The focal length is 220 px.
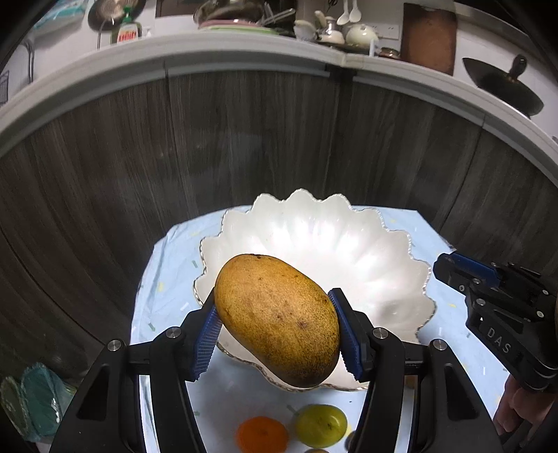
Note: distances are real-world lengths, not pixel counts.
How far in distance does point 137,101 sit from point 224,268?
31.4 centimetres

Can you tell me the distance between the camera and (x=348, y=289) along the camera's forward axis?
0.905 feet

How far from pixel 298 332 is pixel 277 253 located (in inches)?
9.13

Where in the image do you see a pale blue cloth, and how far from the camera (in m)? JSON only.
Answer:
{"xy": [167, 278], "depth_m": 0.270}

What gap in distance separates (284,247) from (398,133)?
38.9 cm

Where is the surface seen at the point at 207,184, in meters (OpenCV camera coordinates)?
(-0.140, -0.104, 0.406)

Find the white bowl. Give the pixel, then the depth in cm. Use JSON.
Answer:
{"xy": [314, 244], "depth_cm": 32.8}

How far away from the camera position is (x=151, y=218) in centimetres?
36.0

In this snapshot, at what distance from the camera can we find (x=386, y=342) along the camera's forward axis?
0.066 meters

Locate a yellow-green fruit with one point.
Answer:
(321, 425)

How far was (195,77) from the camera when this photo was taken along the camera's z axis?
0.261 metres

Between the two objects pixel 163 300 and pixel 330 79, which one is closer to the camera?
pixel 163 300

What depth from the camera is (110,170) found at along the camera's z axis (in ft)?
0.841

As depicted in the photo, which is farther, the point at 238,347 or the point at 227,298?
the point at 238,347

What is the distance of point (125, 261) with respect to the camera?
1.183 ft

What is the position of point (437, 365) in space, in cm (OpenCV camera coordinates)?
(5.6, 4.5, 4.9)

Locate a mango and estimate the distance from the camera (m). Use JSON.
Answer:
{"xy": [277, 317], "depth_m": 0.084}

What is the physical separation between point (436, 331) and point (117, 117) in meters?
0.563

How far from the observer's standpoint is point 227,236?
0.888 feet

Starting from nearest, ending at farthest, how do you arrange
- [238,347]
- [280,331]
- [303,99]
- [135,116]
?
[280,331] → [238,347] → [135,116] → [303,99]

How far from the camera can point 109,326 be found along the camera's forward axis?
1.303 ft

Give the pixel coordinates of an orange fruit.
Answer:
(262, 435)
